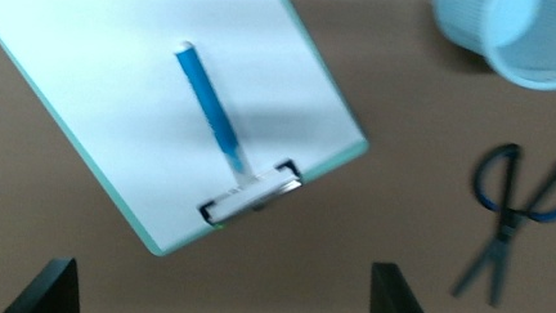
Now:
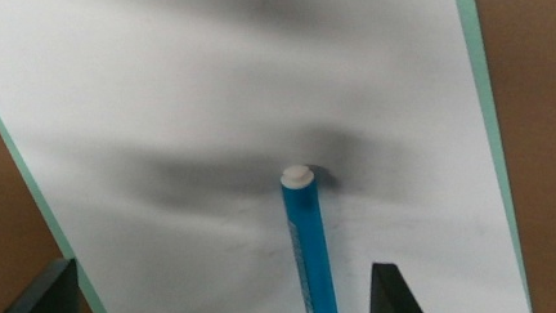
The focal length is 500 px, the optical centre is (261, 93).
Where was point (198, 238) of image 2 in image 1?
[140, 103]
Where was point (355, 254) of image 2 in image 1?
[232, 90]
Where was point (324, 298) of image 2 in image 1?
[216, 117]
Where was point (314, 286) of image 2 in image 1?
[208, 110]
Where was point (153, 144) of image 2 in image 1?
[101, 50]
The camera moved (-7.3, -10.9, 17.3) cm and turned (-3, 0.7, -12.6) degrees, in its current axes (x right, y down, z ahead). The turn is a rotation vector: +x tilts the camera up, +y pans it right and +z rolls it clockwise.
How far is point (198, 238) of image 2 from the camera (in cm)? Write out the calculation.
In image 1: (140, 103)
Lens distortion: small
Corrected for the turn = (140, 103) rotated by (3, -0.7, 12.6) degrees = (137, 50)
Shift in y = 50 - 238 = -188 px
Pixels from centre = 50 - 93 = -43 px
Depth = (focal length × move down - pixels from centre × move ahead) / shift = (500 × (-10.9) - (-43) × 17.3) / (-188) = (-5450 - (-743.9)) / (-188) = -4706.1 / (-188) = 25.0 cm
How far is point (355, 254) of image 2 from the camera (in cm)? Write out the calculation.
In image 1: (232, 90)
Lens distortion: small
Corrected for the turn = (232, 90) rotated by (3, -0.7, 12.6) degrees = (230, 57)
Shift in y = 57 - 254 = -197 px
Pixels from centre = 57 - 93 = -36 px
Depth = (focal length × move down - pixels from centre × move ahead) / shift = (500 × (-10.9) - (-36) × 17.3) / (-197) = (-5450 - (-622.8)) / (-197) = -4827.2 / (-197) = 24.5 cm
